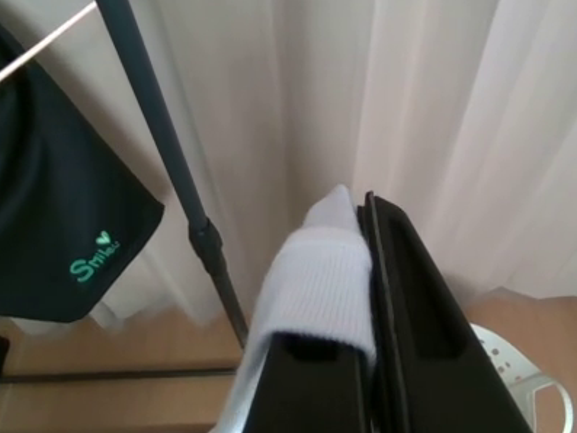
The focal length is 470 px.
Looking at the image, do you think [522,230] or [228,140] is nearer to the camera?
[228,140]

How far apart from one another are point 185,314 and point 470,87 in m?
1.04

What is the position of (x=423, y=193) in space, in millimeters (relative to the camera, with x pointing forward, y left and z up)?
(895, -259, 43)

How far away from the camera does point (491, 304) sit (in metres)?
1.38

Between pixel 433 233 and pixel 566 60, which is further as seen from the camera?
pixel 433 233

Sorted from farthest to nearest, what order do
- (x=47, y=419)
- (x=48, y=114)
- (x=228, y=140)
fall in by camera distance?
(x=47, y=419) > (x=228, y=140) > (x=48, y=114)

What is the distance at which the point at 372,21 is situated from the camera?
0.58m

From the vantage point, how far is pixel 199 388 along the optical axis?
4.187 feet

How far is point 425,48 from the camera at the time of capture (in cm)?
61.9

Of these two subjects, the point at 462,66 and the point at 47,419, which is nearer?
the point at 462,66

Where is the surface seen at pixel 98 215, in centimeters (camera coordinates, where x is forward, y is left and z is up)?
(71.7, 27.7, 0.0)

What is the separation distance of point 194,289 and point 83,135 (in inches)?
25.36

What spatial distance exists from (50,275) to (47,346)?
0.79m

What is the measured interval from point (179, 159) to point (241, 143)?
356 millimetres

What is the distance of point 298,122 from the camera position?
2.546ft

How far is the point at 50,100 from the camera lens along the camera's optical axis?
594 mm

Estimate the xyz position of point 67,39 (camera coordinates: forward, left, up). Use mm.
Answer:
(628, 278, 223)

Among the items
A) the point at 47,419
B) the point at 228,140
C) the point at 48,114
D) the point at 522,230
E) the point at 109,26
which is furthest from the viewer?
the point at 47,419

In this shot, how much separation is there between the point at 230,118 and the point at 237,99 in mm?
33

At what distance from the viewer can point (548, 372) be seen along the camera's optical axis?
1.25 m

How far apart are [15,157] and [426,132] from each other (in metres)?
0.57

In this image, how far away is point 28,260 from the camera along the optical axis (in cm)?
67.5

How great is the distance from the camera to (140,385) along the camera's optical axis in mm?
1292
